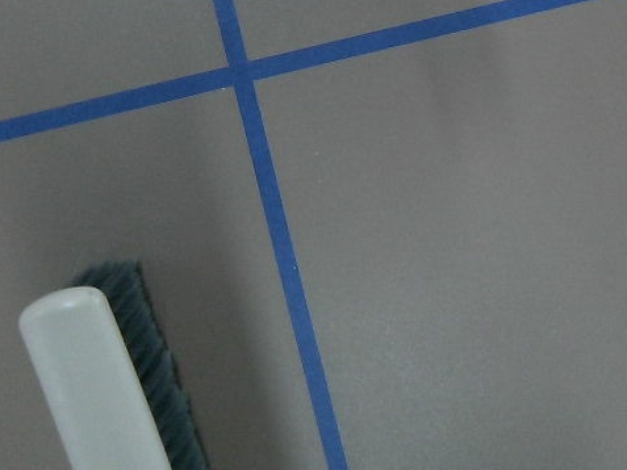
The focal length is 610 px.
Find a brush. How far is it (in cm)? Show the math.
Pixel: (101, 359)
Endpoints: (48, 404), (172, 360)
Span in the image = √((172 − 48)² + (404 − 360)²) = 132 px
Real span ≈ 6.0 cm
Distance from the camera = focal length × real span ÷ span in the image = 610 × 6.0 ÷ 132 = 27.7 cm
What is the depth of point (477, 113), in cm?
31.3
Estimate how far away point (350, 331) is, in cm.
31.4
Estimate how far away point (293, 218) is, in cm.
31.1
